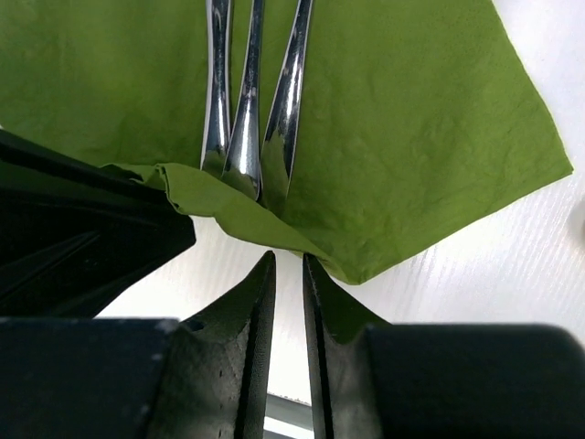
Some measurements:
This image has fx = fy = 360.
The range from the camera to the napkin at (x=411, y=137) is 6.0 inches.
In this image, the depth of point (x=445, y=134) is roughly 5.9 inches.
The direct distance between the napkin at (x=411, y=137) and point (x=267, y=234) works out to 2.9 inches.
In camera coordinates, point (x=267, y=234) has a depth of 5.9 inches.
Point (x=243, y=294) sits 3.9 inches from the camera.
